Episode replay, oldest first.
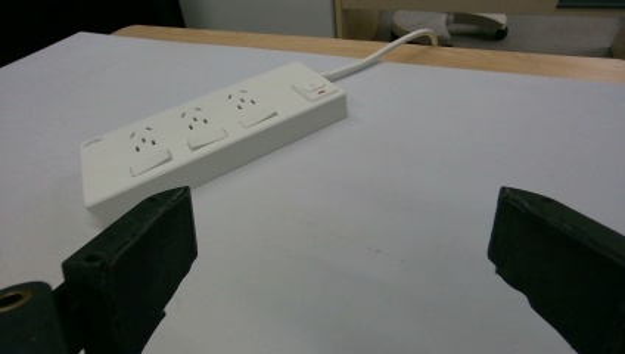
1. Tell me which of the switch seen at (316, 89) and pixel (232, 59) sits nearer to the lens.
the switch seen at (316, 89)
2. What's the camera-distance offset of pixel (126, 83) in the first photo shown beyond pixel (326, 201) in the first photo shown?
about 6.9in
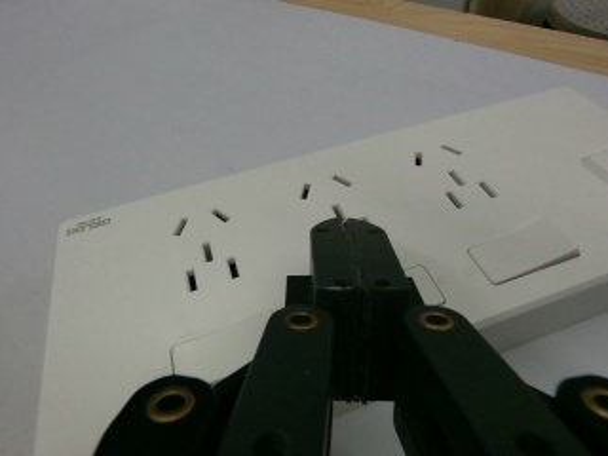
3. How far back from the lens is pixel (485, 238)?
about 4.8in
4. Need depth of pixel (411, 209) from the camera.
about 5.3in
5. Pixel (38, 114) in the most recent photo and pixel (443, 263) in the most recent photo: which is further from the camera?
pixel (38, 114) in the most recent photo
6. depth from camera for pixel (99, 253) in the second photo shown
about 5.2in
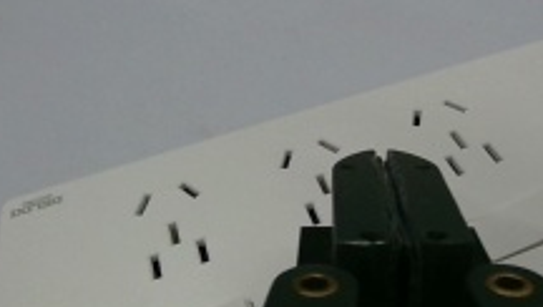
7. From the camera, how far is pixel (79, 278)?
about 5.8in
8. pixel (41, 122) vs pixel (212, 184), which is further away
pixel (41, 122)
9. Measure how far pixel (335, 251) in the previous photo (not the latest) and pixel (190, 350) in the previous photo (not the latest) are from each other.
about 1.9in
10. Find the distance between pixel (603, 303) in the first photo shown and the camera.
about 2.4in
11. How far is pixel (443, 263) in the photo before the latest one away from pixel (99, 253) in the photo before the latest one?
about 4.2in
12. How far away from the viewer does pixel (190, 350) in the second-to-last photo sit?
about 4.2in
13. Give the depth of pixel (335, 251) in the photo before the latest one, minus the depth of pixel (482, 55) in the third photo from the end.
-11.2in
